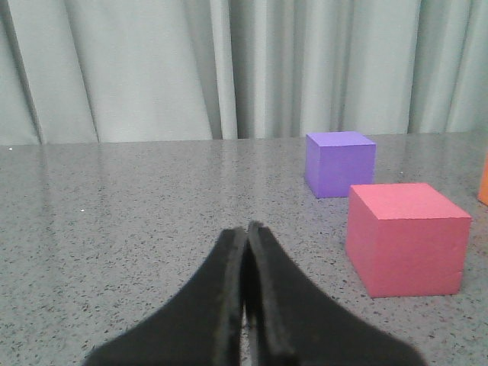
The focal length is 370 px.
The pink-red cube at (406, 239) or the purple cube at (338, 163), which one's closer?
pink-red cube

What does the purple cube at (338, 163) measure across? Answer in centimeters. Just the number.
8.1

